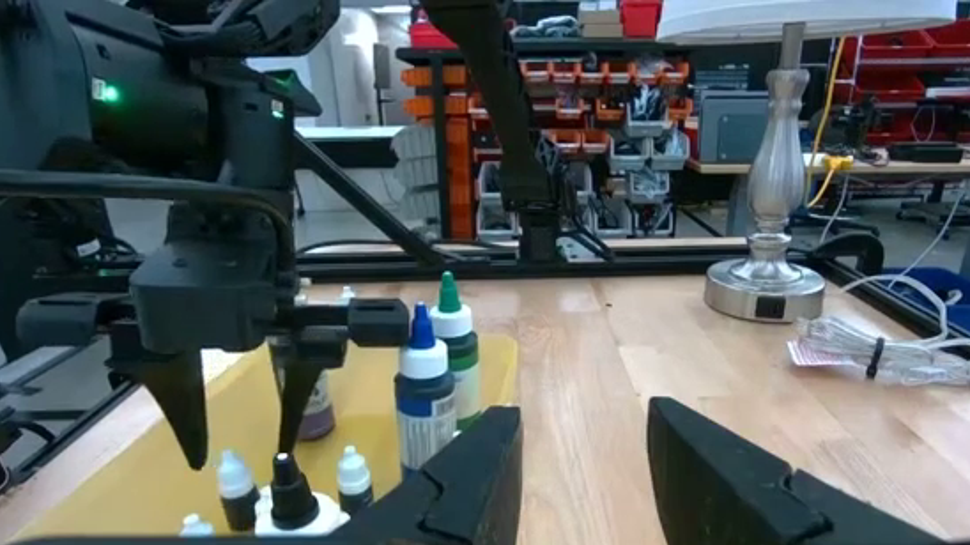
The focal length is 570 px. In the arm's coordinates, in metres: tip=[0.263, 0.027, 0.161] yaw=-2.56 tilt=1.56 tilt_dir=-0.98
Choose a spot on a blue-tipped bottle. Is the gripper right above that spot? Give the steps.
Blue-tipped bottle: at (423, 381)
Spot straight below the gripper: below the picture
Gap right in the picture: about -0.072 m
Gap up in the picture: about 0.181 m
Picture right, in the arm's axes = (cos(yaw), sin(yaw)) = (cos(-2.56), sin(-2.56)) = (-0.836, -0.549)
Picture up, in the arm's axes = (-sin(yaw), cos(yaw)) = (0.549, -0.836)
Move = gap right * picture right + gap up * picture up = -0.072 * (-0.836, -0.549) + 0.181 * (0.549, -0.836) = (0.160, -0.112) m
Goal = tip + move = (0.263, 0.027) + (0.160, -0.112) = (0.423, -0.085) m
Length of the move = sqrt(0.160^2 + (-0.112)^2) = 0.195 m
Lined up (within 0.02 m)? 0.195 >= 0.02, so no
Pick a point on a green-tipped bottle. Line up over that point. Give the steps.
Green-tipped bottle: at (450, 315)
Spot straight below the gripper: below the picture
Gap right in the picture: about -0.066 m
Gap up in the picture: about 0.246 m
Picture right, in the arm's axes = (cos(yaw), sin(yaw)) = (cos(-2.56), sin(-2.56)) = (-0.836, -0.549)
Picture up, in the arm's axes = (-sin(yaw), cos(yaw)) = (0.549, -0.836)
Move = gap right * picture right + gap up * picture up = -0.066 * (-0.836, -0.549) + 0.246 * (0.549, -0.836) = (0.190, -0.169) m
Goal = tip + move = (0.263, 0.027) + (0.190, -0.169) = (0.453, -0.142) m
Length of the move = sqrt(0.190^2 + (-0.169)^2) = 0.254 m
Lined up before moving (within 0.02 m)? 0.254 >= 0.02, so no
